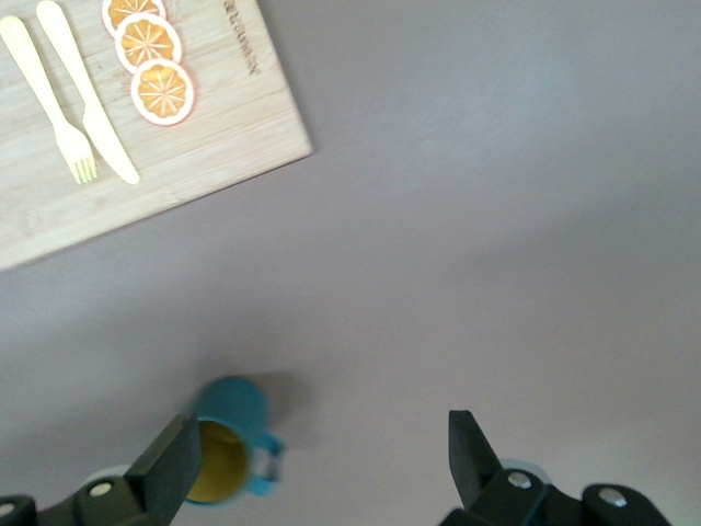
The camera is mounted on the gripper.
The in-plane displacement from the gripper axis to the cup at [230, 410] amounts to 9.6 centimeters left and 9.2 centimeters down.
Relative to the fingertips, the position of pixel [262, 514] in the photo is lower.
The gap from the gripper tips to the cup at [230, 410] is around 24.0 centimeters.
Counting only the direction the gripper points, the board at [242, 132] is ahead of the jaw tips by 26.0 centimeters.
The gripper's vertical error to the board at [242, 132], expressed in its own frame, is 15.7 centimeters up.
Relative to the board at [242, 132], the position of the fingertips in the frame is lower.
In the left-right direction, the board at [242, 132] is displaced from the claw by 9.2 centimeters left.
